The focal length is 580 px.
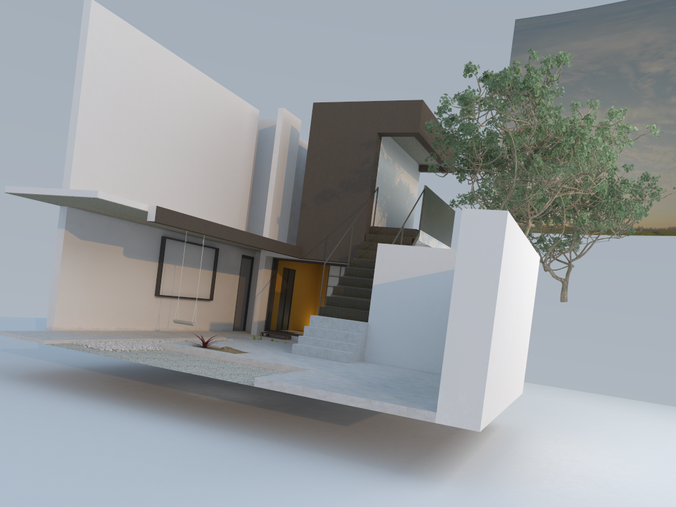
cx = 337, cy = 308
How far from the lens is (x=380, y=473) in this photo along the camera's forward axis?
6.46 m

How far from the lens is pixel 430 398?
736cm

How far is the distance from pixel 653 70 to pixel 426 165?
1113 cm

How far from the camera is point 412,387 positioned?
821 cm

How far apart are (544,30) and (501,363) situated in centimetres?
2144

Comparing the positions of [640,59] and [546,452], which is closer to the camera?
[546,452]

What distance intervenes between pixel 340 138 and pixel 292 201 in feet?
13.1

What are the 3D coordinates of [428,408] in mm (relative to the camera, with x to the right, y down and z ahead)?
(1019, 1127, 6589)

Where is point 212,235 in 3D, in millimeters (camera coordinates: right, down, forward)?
(-2321, -1359, 10812)

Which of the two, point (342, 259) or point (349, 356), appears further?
point (342, 259)

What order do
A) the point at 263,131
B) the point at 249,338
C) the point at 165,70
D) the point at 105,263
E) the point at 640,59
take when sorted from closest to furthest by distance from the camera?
the point at 105,263 < the point at 165,70 < the point at 249,338 < the point at 263,131 < the point at 640,59

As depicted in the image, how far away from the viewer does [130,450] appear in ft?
20.2

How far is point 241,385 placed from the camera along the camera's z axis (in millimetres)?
11144

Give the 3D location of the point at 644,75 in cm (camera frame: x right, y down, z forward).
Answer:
(1124, -854, 2137)

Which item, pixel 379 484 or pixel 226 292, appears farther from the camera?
pixel 226 292

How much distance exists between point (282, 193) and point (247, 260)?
2011mm

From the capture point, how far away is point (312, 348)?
10.6 metres

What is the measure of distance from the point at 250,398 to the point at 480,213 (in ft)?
17.7

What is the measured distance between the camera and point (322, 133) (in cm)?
1393

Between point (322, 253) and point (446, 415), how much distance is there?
8035 mm

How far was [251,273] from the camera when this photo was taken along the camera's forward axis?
15.8 meters

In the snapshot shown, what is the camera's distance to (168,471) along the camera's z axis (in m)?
5.62

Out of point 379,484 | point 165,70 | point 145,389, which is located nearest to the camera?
point 379,484
